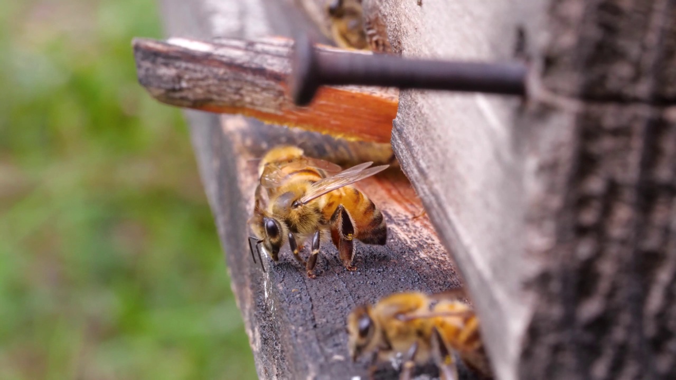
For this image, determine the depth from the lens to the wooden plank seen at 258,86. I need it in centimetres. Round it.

10 centimetres.

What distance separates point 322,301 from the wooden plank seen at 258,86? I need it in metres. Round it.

0.03 metres.

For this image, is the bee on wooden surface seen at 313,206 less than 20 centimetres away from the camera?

Yep.

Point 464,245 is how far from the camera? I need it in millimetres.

64 millimetres.

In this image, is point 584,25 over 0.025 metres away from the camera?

Yep.

